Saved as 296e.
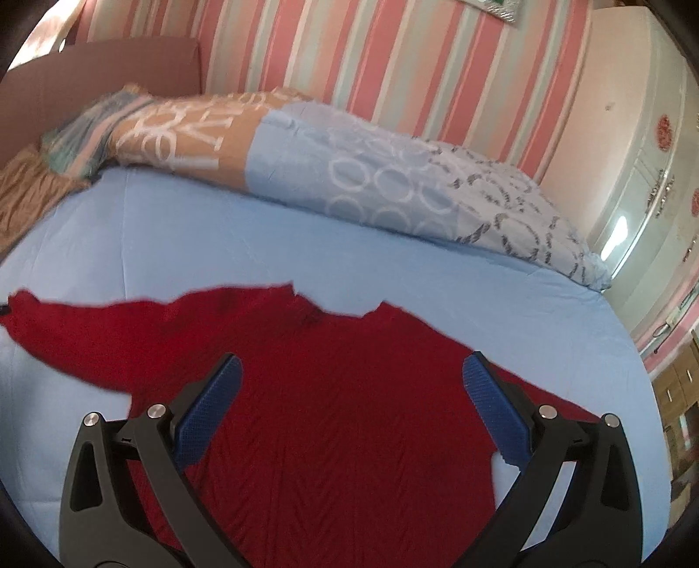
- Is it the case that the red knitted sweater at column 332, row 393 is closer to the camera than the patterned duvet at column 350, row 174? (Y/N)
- Y
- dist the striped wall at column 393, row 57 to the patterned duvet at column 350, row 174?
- about 106.8 centimeters
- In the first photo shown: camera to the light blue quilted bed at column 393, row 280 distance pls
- about 47.2 centimeters
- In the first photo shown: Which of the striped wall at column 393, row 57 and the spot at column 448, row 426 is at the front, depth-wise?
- the spot at column 448, row 426
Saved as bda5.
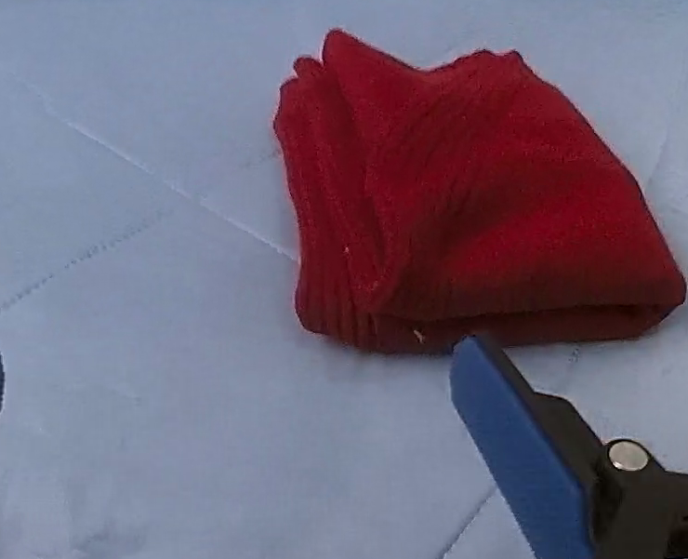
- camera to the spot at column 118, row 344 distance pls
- about 27.7 centimeters
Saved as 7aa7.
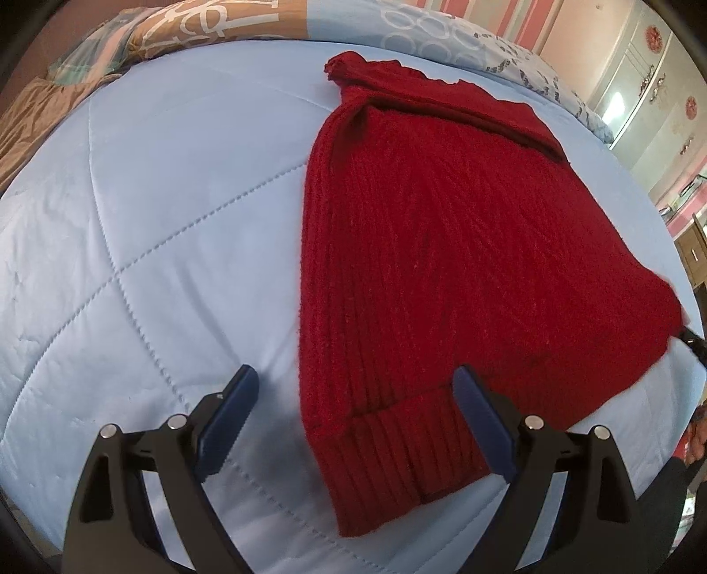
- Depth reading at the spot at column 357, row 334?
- about 11.8 centimeters
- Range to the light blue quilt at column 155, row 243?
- about 13.3 centimeters
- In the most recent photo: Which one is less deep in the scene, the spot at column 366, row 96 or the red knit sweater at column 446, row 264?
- the red knit sweater at column 446, row 264
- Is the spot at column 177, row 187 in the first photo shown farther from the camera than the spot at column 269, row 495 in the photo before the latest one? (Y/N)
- Y
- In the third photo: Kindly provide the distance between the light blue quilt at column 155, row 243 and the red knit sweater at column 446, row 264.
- about 17.5 centimeters
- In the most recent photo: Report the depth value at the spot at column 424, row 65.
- about 45.1 centimeters
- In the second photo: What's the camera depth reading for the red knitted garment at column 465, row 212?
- about 29.2 centimeters
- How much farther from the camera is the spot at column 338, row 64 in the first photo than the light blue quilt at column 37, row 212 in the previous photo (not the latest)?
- 74.9 centimeters
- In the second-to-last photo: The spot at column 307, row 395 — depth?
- about 27.1 centimeters
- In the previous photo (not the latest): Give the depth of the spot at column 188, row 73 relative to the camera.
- about 49.8 centimeters
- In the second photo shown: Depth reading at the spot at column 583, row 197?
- about 30.8 centimeters
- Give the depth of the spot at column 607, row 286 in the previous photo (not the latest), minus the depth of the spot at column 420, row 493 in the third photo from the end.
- 7.4 centimeters
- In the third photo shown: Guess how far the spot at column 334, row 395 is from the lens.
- about 10.3 centimeters
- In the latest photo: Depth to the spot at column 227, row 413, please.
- about 7.7 centimeters
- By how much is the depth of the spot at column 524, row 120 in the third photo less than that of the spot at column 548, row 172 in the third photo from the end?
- 92.5 centimeters
